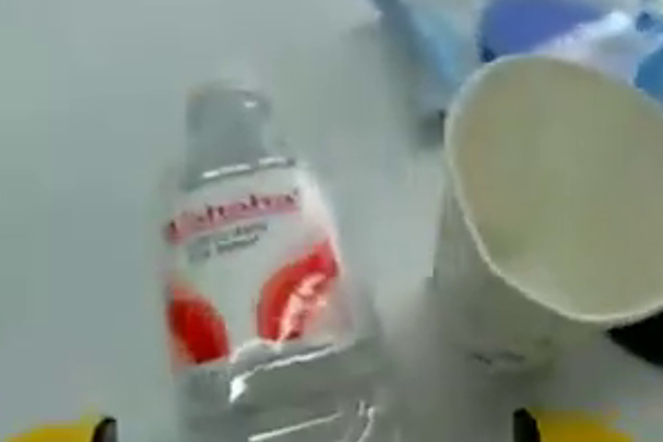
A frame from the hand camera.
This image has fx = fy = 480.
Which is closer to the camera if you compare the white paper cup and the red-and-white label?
red-and-white label
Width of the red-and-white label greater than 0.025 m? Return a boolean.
True
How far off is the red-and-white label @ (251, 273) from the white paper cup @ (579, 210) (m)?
0.099
